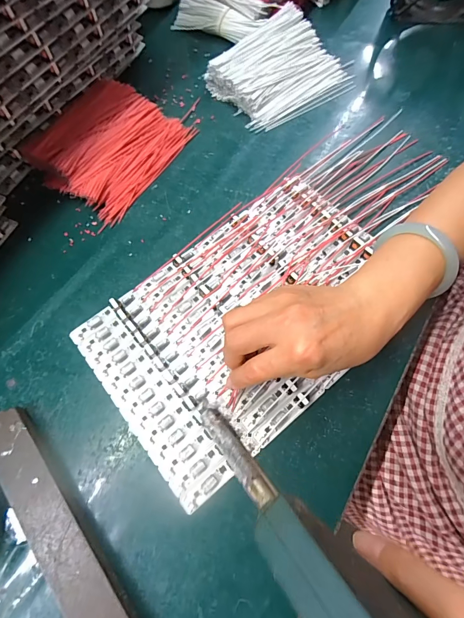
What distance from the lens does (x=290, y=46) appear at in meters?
0.43

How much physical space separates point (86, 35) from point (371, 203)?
1.176ft

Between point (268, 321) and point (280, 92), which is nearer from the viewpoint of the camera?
point (268, 321)

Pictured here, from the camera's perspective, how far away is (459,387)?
1.042ft

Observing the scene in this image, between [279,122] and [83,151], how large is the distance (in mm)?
238

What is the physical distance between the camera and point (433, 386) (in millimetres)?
344

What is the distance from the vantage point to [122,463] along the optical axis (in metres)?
0.27

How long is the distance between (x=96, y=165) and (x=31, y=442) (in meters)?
0.29

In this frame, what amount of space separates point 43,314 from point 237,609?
0.29 m

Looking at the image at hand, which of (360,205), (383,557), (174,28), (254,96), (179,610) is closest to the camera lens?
(383,557)

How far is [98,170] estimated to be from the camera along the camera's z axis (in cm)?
36.7

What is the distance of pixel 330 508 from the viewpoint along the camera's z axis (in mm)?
258

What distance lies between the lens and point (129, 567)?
9.76 inches

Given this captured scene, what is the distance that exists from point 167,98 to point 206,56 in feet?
0.31

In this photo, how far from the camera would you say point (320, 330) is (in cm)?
22.0

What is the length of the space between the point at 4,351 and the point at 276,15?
511 mm

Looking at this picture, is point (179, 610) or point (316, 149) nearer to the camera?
point (179, 610)

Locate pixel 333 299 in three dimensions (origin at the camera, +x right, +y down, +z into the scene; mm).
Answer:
(75, -7, 243)

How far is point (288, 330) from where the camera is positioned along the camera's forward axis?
22.0 cm

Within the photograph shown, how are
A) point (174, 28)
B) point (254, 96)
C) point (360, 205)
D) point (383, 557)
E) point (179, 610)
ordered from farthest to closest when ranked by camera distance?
1. point (174, 28)
2. point (254, 96)
3. point (360, 205)
4. point (179, 610)
5. point (383, 557)

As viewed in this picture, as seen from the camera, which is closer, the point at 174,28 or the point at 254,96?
the point at 254,96

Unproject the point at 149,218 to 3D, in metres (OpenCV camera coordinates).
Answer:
(-0.091, -0.100, 0.365)

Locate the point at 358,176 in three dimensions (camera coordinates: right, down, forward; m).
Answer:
(0.147, -0.154, 0.381)
